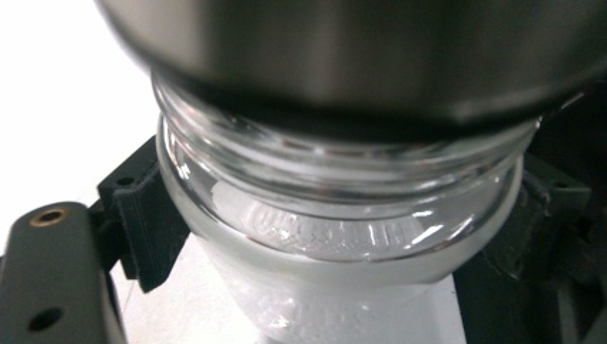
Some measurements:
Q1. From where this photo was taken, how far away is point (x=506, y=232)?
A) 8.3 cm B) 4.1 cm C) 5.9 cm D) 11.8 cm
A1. A

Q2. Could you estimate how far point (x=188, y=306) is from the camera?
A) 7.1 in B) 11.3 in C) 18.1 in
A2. A

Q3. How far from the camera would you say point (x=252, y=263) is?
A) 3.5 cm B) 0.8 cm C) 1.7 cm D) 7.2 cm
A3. D

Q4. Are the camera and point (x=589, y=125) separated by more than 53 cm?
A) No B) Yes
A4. A

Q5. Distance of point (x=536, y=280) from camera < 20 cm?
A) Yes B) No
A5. A

